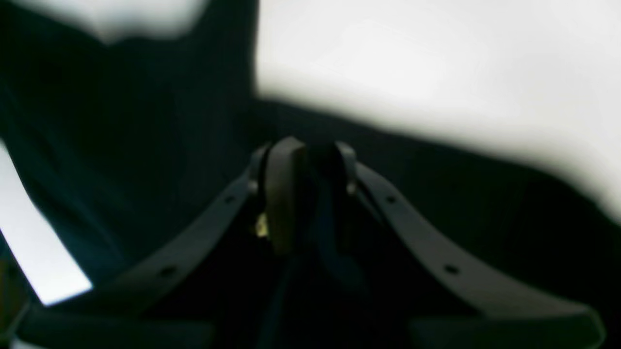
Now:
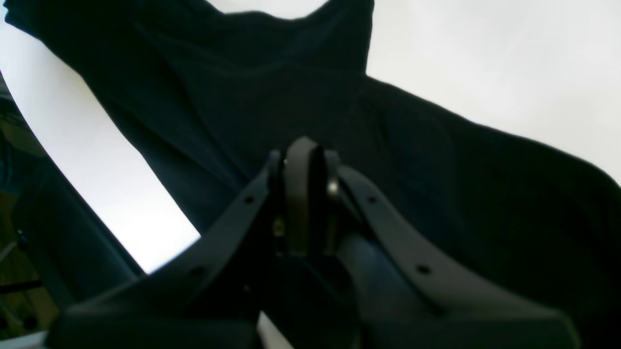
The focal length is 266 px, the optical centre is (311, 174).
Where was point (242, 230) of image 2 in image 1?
on the gripper
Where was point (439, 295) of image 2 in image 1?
on the gripper
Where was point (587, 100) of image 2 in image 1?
[548, 71]
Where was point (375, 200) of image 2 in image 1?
on the gripper
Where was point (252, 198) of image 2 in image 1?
on the gripper
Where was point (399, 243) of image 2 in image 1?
on the gripper
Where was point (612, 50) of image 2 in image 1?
out of view
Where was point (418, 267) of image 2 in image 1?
on the gripper
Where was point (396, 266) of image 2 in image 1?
on the gripper
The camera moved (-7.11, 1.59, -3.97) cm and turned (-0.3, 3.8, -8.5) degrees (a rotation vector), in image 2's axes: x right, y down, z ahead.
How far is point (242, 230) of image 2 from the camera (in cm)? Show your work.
Same point in image 1: it moves with the camera, so can't triangulate
Depth by eye ≈ 7.0 cm
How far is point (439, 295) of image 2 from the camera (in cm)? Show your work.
Same point in image 1: it moves with the camera, so can't triangulate
Depth by eye ≈ 4.9 cm
